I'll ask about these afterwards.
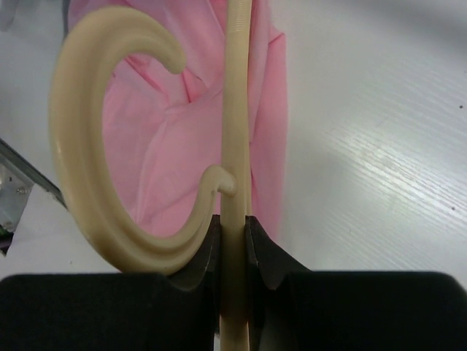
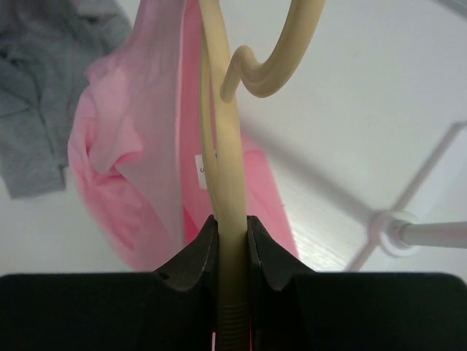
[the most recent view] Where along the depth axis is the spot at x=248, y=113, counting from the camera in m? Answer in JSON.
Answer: {"estimate_m": 0.389}
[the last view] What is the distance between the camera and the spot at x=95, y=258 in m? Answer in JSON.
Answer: {"estimate_m": 0.359}
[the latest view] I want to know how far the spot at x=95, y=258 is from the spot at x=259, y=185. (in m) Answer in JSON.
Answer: {"estimate_m": 0.227}
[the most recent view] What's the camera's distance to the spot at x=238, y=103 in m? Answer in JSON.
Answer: {"estimate_m": 0.391}
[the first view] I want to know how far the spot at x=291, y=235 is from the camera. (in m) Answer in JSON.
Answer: {"estimate_m": 0.287}
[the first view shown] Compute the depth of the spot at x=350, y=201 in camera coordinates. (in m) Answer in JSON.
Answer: {"estimate_m": 0.268}
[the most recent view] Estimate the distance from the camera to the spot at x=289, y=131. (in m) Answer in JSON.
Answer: {"estimate_m": 0.387}
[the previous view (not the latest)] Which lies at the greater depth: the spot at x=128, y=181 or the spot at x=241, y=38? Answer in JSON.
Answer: {"estimate": "spot at x=128, y=181"}
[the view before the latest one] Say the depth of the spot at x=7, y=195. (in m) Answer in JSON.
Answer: {"estimate_m": 0.398}
